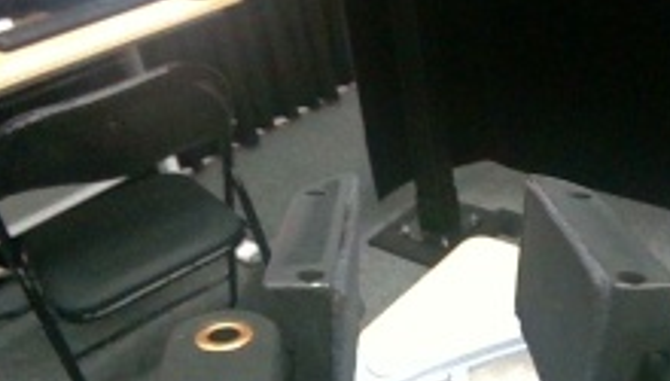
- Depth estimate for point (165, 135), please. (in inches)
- 43.0 inches.
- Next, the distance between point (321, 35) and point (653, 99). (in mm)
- 1496 millimeters.
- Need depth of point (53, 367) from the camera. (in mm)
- 1657 millimeters.
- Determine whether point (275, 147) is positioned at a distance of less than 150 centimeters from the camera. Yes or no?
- No.
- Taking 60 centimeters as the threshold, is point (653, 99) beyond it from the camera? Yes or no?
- Yes.
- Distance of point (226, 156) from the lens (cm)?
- 122.5 centimeters.
